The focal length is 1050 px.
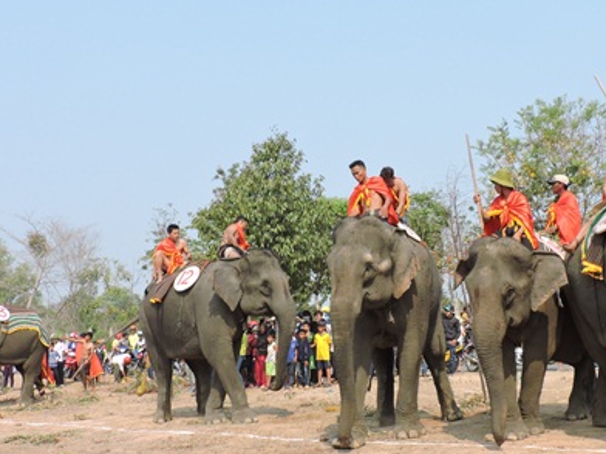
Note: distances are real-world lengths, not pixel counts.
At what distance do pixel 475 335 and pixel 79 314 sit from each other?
56.2 metres

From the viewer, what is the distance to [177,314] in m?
16.7

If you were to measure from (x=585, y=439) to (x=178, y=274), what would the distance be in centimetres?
804

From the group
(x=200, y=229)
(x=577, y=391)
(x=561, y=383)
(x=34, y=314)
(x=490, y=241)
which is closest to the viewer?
(x=490, y=241)

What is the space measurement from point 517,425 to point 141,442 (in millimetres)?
5353

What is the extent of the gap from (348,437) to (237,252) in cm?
524

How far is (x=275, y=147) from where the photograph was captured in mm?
34932

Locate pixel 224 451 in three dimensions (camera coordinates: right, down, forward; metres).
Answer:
(-0.92, 2.65, 12.31)

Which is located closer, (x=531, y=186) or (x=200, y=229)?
(x=200, y=229)

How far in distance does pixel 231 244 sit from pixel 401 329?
173 inches

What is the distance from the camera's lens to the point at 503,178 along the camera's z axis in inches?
476

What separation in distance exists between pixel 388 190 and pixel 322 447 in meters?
3.38

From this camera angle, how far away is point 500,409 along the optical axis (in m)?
10.5

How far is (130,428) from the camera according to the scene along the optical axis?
16.2 metres

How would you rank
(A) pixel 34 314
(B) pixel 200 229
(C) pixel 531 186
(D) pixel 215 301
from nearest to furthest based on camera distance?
(D) pixel 215 301, (A) pixel 34 314, (B) pixel 200 229, (C) pixel 531 186

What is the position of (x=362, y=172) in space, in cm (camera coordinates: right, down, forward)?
(77, -71, 1344)

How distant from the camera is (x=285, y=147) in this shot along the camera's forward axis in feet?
115

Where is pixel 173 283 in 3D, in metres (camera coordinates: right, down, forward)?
(-2.07, 0.91, 16.93)

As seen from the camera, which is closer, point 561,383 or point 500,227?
point 500,227

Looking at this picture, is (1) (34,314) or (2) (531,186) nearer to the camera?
(1) (34,314)

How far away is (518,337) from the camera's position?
11550 millimetres

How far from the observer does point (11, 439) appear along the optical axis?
1532 cm

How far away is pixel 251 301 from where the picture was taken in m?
15.4
